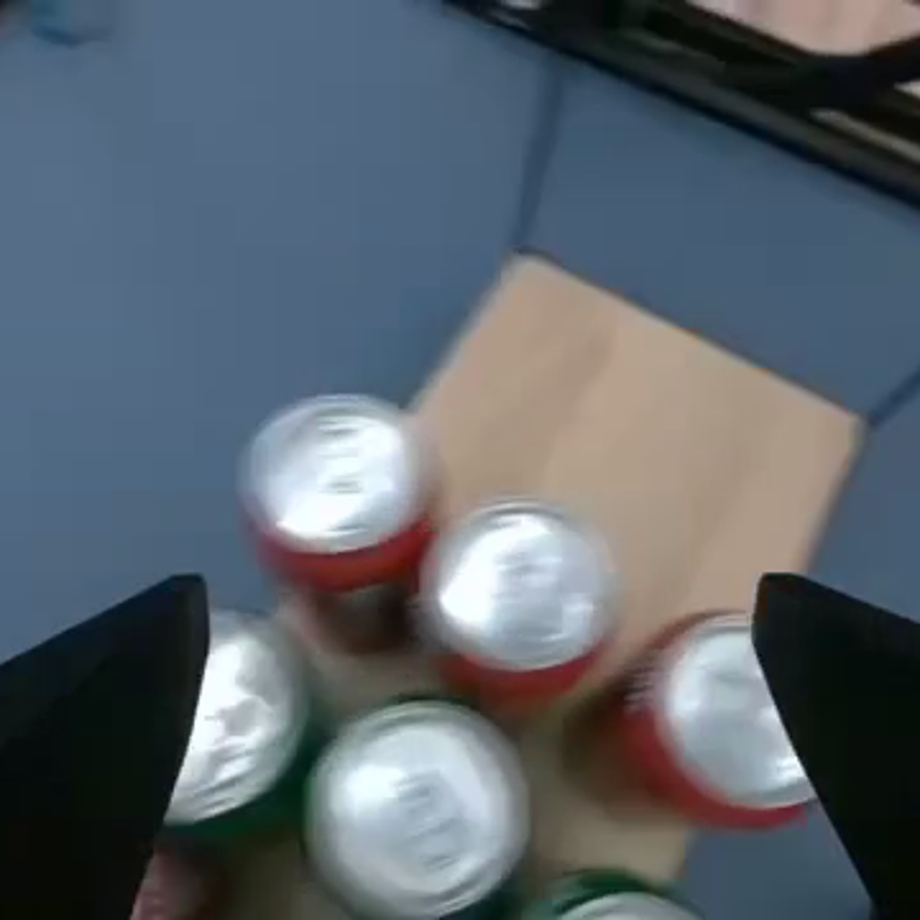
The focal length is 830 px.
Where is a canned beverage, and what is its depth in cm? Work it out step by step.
Location: (417, 793)
Edges: (310, 808), (527, 808)
Apparent size = 527 − 310 = 217 px
Physical size ≈ 6.1 cm
Distance from the camera = focal length × physical size ÷ apparent size = 830 × 6.1 ÷ 217 = 23.3 cm
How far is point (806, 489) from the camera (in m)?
0.407
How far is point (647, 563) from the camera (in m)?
0.387
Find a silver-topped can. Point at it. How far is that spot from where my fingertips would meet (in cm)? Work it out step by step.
Where the fingertips would meet: at (483, 613), depth ≈ 11.0 cm
Silver-topped can: at (254, 732), depth ≈ 23.4 cm
Ahead = object depth − fingertip depth = 23.4 − 11.0 = 12.4 cm
Right of the fingertips ≈ -5.3 cm
Down from the fingertips ≈ 5.5 cm
Straight-line distance = √(ahead² + right² + down²) = √(12.4² + (-5.3)² + 5.5²) = 14.6 cm
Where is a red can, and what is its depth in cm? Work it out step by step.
Location: (520, 583)
Edges: (428, 560), (604, 648)
Apparent size = √((604 − 428)² + (648 − 560)²) = 197 px
Physical size ≈ 6.0 cm
Distance from the camera = focal length × physical size ÷ apparent size = 830 × 6.0 ÷ 197 = 25.3 cm
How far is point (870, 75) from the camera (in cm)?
49.3
